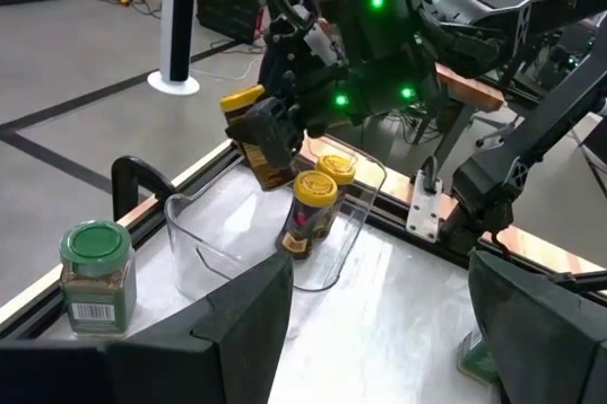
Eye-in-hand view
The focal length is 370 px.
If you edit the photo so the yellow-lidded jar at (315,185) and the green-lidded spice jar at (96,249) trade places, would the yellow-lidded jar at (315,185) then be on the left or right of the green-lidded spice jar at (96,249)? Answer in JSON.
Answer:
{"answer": "left"}
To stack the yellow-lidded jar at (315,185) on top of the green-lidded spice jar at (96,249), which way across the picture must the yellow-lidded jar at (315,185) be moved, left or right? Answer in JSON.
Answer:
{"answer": "left"}
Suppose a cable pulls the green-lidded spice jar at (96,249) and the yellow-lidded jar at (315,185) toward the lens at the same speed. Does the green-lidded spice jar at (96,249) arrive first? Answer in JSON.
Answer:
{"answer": "yes"}
